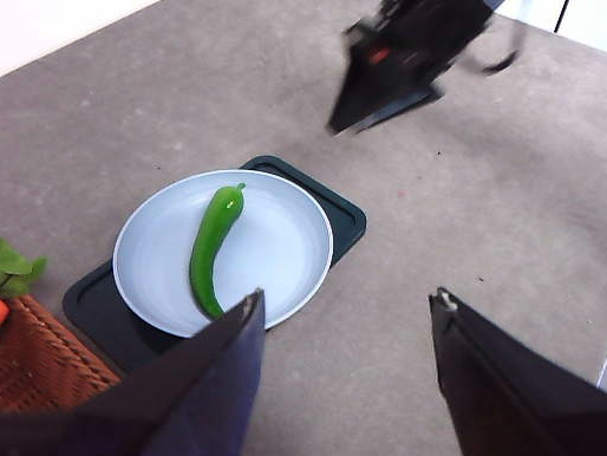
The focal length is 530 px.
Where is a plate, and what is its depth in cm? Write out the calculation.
Pixel: (276, 248)
Edge pixels: (113, 263), (332, 240)
Span in the image = √((332 − 113)² + (263 − 240)²) = 220 px
Physical span ≈ 20.4 cm
Depth = focal length × physical span ÷ span in the image = 530 × 20.4 ÷ 220 = 49.1 cm
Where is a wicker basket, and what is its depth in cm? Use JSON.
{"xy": [36, 366], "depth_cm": 42.4}
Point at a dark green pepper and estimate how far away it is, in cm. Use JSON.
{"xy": [227, 203], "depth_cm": 54.6}
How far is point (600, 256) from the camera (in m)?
0.568
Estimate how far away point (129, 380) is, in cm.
8.7
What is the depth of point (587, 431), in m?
0.064
